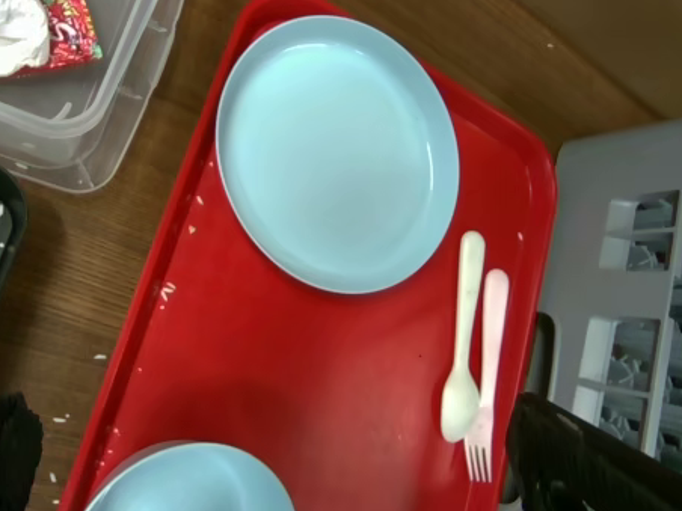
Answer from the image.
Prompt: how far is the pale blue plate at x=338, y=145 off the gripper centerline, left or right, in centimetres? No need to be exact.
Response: Right 5 centimetres.

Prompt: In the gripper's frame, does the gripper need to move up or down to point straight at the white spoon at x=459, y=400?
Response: Down.

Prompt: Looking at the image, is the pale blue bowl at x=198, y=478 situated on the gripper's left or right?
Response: Left.

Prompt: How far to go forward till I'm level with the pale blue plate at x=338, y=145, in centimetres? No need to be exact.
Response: 27 centimetres.

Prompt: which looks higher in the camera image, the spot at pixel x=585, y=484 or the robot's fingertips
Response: The robot's fingertips.

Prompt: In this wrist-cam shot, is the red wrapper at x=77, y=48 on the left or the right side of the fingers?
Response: Left.

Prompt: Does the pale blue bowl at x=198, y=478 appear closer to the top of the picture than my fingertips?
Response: No.

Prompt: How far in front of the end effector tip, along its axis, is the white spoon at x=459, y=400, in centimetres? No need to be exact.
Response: 20 centimetres.

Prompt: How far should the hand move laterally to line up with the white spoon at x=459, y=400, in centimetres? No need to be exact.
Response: Right 14 centimetres.

